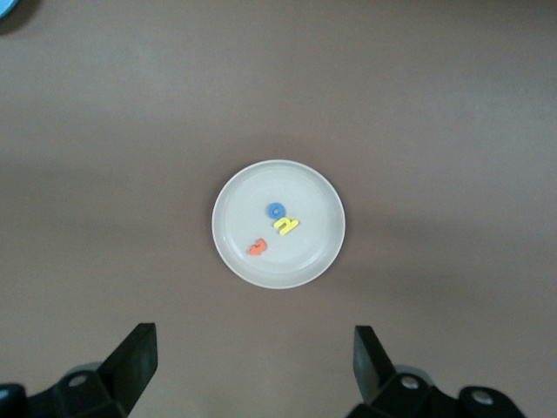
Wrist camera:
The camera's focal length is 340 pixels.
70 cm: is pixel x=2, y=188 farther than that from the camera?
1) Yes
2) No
2)
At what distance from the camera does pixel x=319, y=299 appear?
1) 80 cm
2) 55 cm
2)
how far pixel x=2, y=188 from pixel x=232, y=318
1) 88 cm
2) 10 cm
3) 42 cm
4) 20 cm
3)
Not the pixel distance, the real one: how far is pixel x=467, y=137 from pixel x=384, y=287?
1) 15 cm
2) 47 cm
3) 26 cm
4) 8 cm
3)
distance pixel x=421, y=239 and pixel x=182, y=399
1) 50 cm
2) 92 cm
1)
